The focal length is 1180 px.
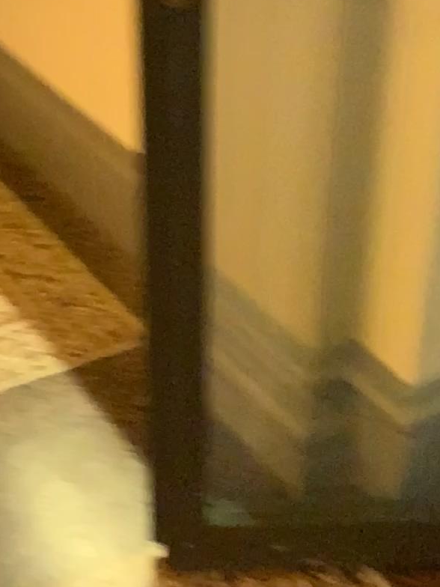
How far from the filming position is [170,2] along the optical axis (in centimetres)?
138

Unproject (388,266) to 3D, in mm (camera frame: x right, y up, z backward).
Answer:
(267, 42, -1865)

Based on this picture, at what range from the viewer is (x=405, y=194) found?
178 centimetres

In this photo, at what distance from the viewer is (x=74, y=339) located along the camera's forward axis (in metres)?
2.40

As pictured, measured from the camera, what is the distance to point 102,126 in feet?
8.83

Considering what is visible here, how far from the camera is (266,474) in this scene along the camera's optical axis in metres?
1.95

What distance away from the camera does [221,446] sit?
198 cm

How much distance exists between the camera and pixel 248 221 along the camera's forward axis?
6.76ft

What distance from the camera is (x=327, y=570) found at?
1853 mm

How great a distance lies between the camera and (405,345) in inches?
74.6
